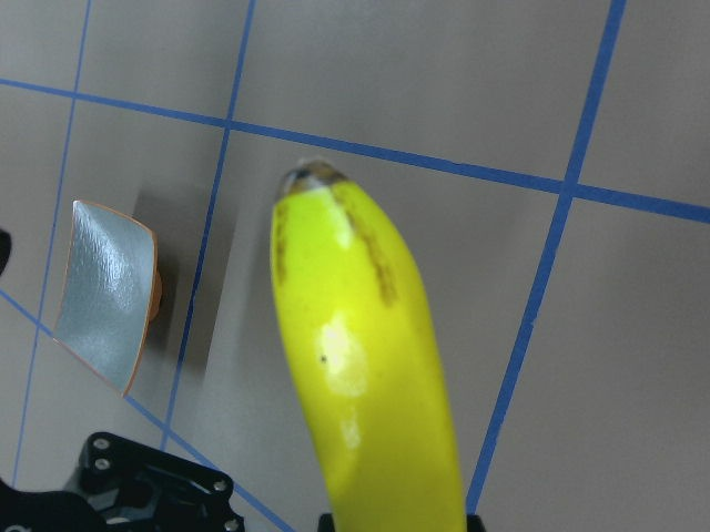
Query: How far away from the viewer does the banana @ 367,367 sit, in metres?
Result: It's roughly 0.122 metres from the lens.
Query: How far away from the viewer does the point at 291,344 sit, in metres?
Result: It's roughly 0.132 metres from the lens.
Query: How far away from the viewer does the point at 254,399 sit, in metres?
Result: It's roughly 0.575 metres from the lens.
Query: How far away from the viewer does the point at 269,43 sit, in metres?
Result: It's roughly 0.574 metres from the lens.
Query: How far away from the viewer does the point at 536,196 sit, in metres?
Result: It's roughly 0.395 metres from the lens.
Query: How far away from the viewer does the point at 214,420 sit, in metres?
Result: It's roughly 0.615 metres from the lens.
